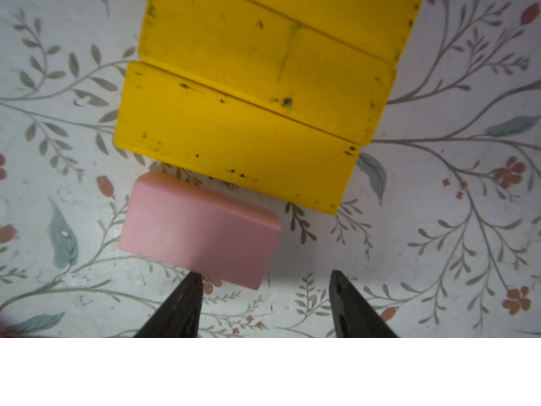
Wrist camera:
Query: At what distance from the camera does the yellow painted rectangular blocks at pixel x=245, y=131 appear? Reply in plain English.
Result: Depth: 3.0 in.
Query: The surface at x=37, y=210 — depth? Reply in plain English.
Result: About 3.5 in from the camera.
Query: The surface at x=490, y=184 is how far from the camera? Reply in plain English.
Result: Around 4.3 in.
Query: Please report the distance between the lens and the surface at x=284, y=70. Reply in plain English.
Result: 2.9 in or so.
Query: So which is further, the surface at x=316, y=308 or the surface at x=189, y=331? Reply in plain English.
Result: The surface at x=316, y=308 is farther.
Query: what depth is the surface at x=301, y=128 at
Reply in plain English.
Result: Its depth is about 3.1 in.
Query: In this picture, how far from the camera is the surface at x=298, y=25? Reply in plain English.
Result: Somewhere near 2.8 in.
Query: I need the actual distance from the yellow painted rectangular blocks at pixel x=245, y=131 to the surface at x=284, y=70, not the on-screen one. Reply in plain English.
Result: It's about 1.0 in.
